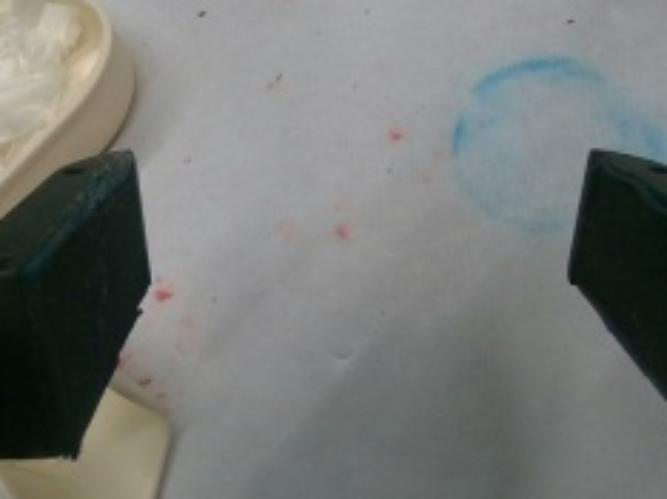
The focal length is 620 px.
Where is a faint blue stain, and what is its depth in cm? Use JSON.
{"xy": [548, 109], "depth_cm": 14.9}
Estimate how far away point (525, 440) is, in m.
0.115
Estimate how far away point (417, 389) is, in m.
0.125
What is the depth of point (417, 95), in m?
0.160
